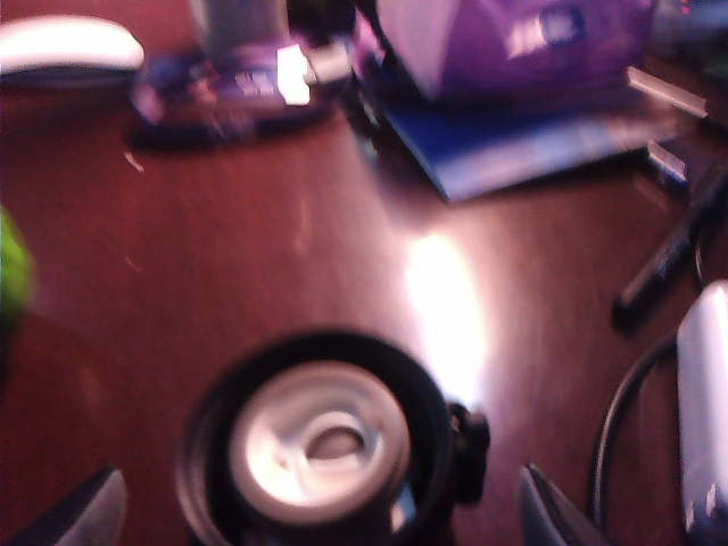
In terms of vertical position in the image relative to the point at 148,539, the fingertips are further up.
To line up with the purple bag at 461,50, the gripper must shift right.
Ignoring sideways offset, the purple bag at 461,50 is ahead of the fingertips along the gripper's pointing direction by 0.22 m.
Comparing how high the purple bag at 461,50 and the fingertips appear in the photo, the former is higher.
